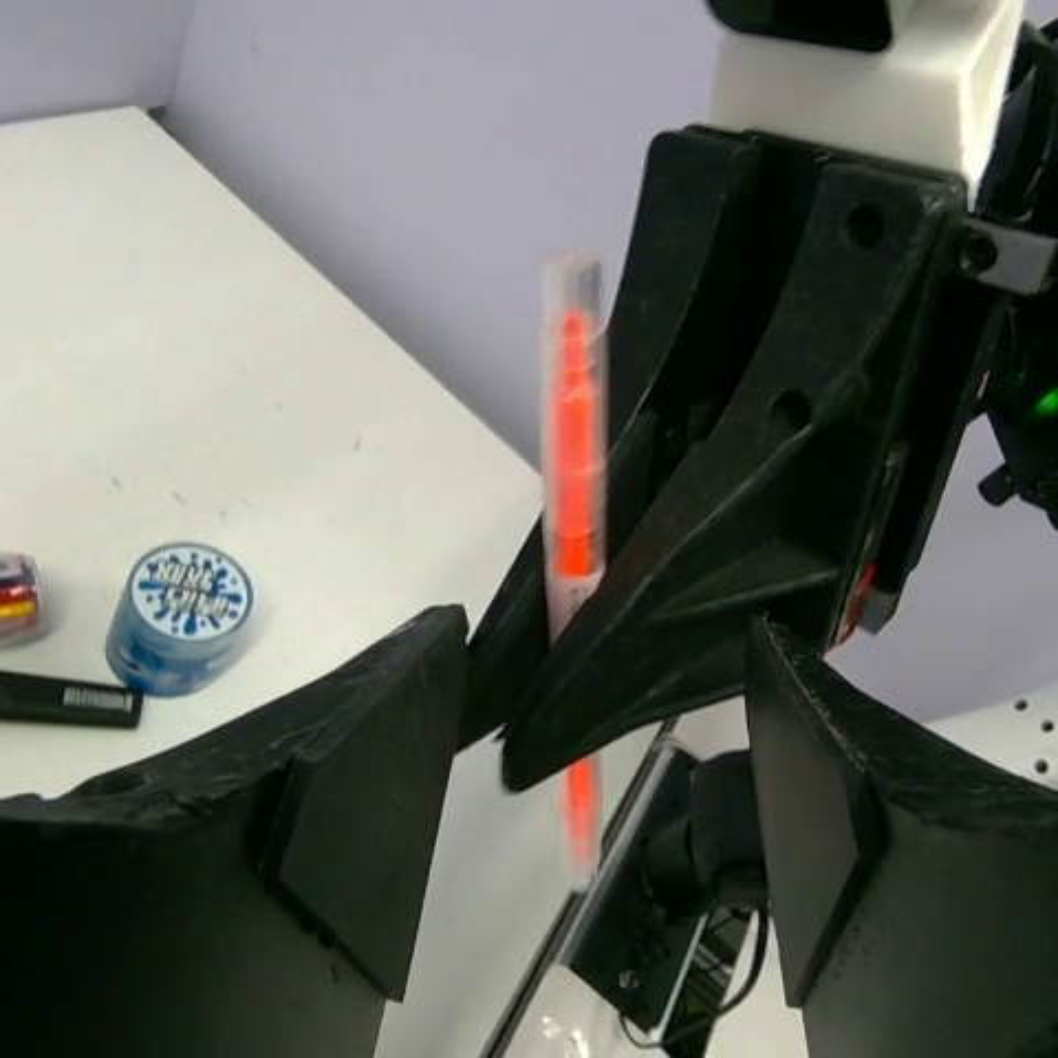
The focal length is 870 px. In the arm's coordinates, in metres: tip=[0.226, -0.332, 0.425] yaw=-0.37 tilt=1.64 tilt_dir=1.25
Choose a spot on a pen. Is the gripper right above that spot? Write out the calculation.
Pen: pixel (574, 424)
Where the gripper would land: (599, 633)
Offset right in the picture ≈ -0.023 m
Offset up in the picture ≈ 0.010 m
Picture right, in the arm's axes = (cos(yaw), sin(yaw)) = (cos(-0.37), sin(-0.37)) = (0.932, -0.362)
Picture up, in the arm's axes = (-sin(yaw), cos(yaw)) = (0.362, 0.932)
Move = offset right × picture right + offset up × picture up = -0.023 × (0.932, -0.362) + 0.010 × (0.362, 0.932) = (-0.018, 0.018) m
Goal = tip + move = (0.226, -0.332) + (-0.018, 0.018) = (0.208, -0.314) m
Distance to move = √((-0.018)² + 0.018²) = 0.025 m
Lined up (within 0.02 m)? 0.025 ≥ 0.02, so no
